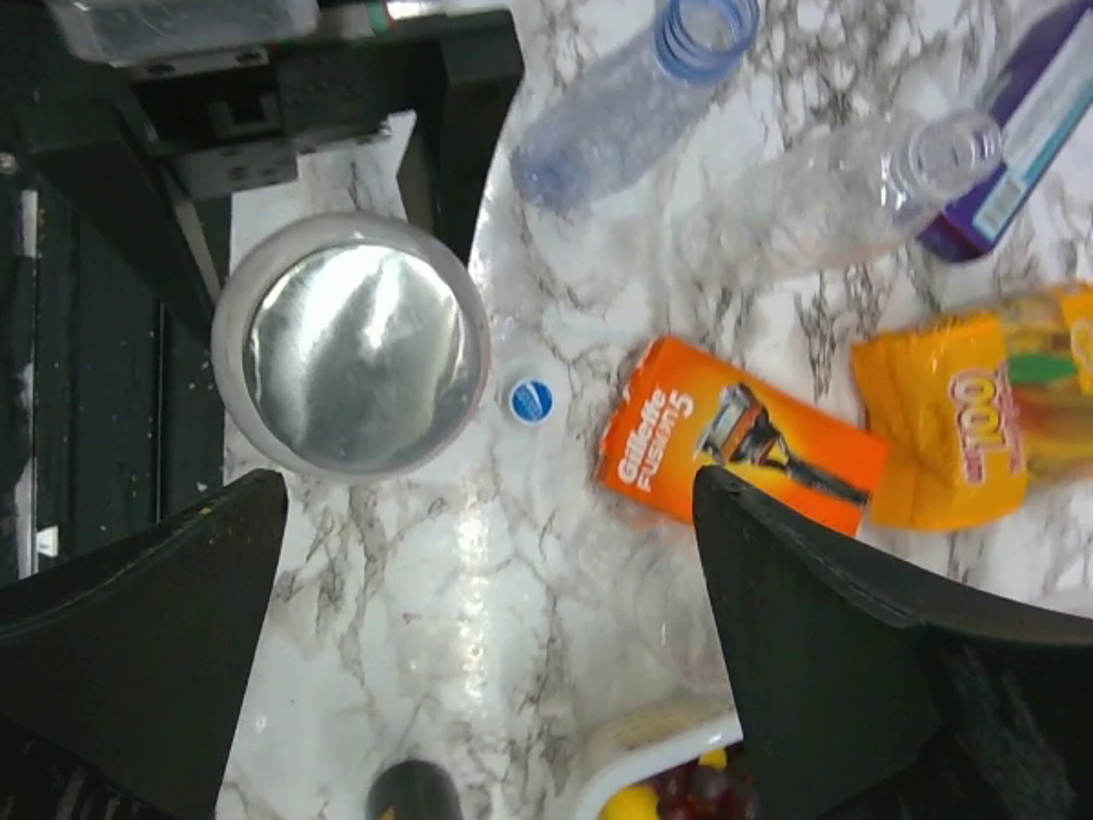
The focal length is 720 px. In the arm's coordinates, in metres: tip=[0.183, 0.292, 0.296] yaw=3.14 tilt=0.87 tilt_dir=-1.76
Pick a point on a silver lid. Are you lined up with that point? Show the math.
Silver lid: pixel (350, 341)
Going straight down, the gripper lands at: (402, 414)
Error right in the picture ≈ -0.027 m
Error up in the picture ≈ 0.031 m
Picture right, in the arm's axes = (cos(yaw), sin(yaw)) = (cos(3.14), sin(3.14)) = (-1.000, 0.002)
Picture up, in the arm's axes = (-sin(yaw), cos(yaw)) = (-0.002, -1.000)
Move = error right · picture right + error up · picture up = -0.027 · (-1.000, 0.002) + 0.031 · (-0.002, -1.000) = (0.027, -0.031) m
New position = tip + move = (0.183, 0.292) + (0.027, -0.031) = (0.210, 0.261) m
Distance to move = √(0.027² + (-0.031)²) = 0.041 m
Lined up (within 0.02 m)? 0.041 ≥ 0.02, so no
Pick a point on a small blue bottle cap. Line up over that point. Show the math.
Small blue bottle cap: pixel (529, 398)
Going straight down, the gripper lands at: (402, 414)
Error right in the picture ≈ 0.073 m
Error up in the picture ≈ 0.009 m
Picture right, in the arm's axes = (cos(yaw), sin(yaw)) = (cos(3.14), sin(3.14)) = (-1.000, 0.002)
Picture up, in the arm's axes = (-sin(yaw), cos(yaw)) = (-0.002, -1.000)
Move = error right · picture right + error up · picture up = 0.073 · (-1.000, 0.002) + 0.009 · (-0.002, -1.000) = (-0.073, -0.009) m
New position = tip + move = (0.183, 0.292) + (-0.073, -0.009) = (0.110, 0.283) m
Distance to move = √((-0.073)² + (-0.009)²) = 0.074 m
Lined up already (within 0.02 m)? 0.074 ≥ 0.02, so no
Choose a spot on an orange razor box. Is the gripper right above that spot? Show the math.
Orange razor box: pixel (738, 445)
Going straight down, the gripper lands at: (402, 414)
Error right in the picture ≈ 0.206 m
Error up in the picture ≈ -0.023 m
Picture right, in the arm's axes = (cos(yaw), sin(yaw)) = (cos(3.14), sin(3.14)) = (-1.000, 0.002)
Picture up, in the arm's axes = (-sin(yaw), cos(yaw)) = (-0.002, -1.000)
Move = error right · picture right + error up · picture up = 0.206 · (-1.000, 0.002) + (-0.023) · (-0.002, -1.000) = (-0.206, 0.023) m
New position = tip + move = (0.183, 0.292) + (-0.206, 0.023) = (-0.023, 0.315) m
Distance to move = √((-0.206)² + 0.023²) = 0.207 m
Lined up (within 0.02 m)? 0.207 ≥ 0.02, so no
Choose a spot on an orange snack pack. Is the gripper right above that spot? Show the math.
Orange snack pack: pixel (984, 405)
Going straight down, the gripper lands at: (402, 414)
Error right in the picture ≈ 0.341 m
Error up in the picture ≈ 0.002 m
Picture right, in the arm's axes = (cos(yaw), sin(yaw)) = (cos(3.14), sin(3.14)) = (-1.000, 0.002)
Picture up, in the arm's axes = (-sin(yaw), cos(yaw)) = (-0.002, -1.000)
Move = error right · picture right + error up · picture up = 0.341 · (-1.000, 0.002) + 0.002 · (-0.002, -1.000) = (-0.341, -0.001) m
New position = tip + move = (0.183, 0.292) + (-0.341, -0.001) = (-0.158, 0.291) m
Distance to move = √((-0.341)² + (-0.001)²) = 0.341 m
Lined up (within 0.02 m)? 0.341 ≥ 0.02, so no
